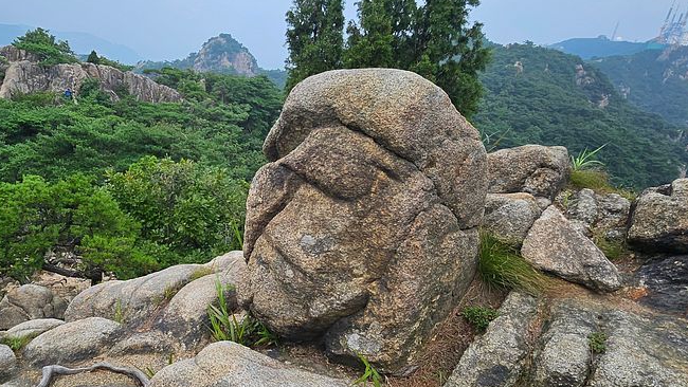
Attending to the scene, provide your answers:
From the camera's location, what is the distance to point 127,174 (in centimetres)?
1408

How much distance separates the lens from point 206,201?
1393 cm

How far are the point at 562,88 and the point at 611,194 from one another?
291 ft

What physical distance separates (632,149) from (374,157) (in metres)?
64.3

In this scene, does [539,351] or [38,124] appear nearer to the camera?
[539,351]

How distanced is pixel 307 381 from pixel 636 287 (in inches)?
193

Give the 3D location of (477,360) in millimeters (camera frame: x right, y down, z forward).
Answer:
(1542, 2025, 5672)

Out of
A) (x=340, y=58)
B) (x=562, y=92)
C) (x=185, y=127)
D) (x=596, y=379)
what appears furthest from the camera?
(x=562, y=92)

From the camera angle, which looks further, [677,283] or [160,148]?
[160,148]

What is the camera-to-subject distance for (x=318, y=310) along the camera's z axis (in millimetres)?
5675

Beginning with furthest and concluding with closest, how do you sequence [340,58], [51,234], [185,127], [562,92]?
[562,92] → [185,127] → [340,58] → [51,234]

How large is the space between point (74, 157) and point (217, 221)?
16.0 meters

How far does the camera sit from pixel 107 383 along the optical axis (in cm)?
507

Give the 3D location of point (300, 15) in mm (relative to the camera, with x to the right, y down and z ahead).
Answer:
(-2871, -10602, 26808)

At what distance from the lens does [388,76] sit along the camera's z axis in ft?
19.8

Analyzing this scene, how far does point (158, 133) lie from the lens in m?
30.1

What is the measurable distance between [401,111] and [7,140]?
108ft

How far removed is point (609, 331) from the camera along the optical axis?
5828 millimetres

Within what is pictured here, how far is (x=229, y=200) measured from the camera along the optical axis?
15.3 metres

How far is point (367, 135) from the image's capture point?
5.84 metres

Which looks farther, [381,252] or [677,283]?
[677,283]

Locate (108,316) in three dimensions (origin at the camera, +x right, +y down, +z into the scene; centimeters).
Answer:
(-436, 228, 739)

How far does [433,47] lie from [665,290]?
55.6 ft
